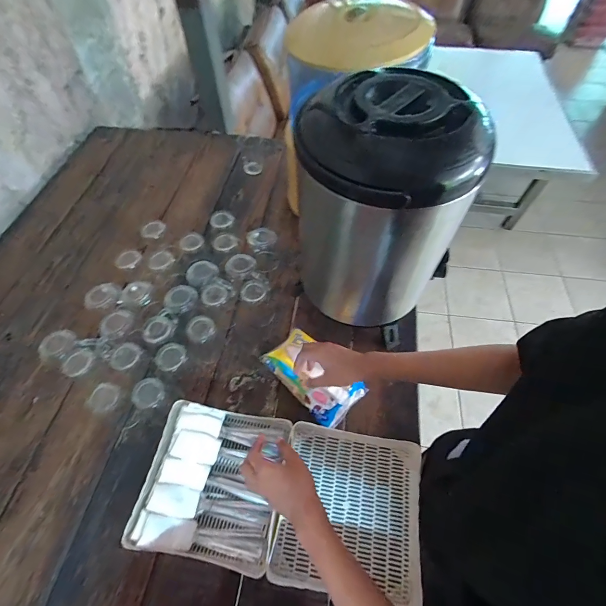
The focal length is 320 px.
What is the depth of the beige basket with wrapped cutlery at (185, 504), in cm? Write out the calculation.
Edge pixels: (221, 410), (193, 558)
Real size ≈ 24.7 cm
Apparent size = √((221 − 193)² + (558 − 410)²) = 151 px
Depth = focal length × real size / apparent size = 320 × 24.7 / 151 = 52.3 cm
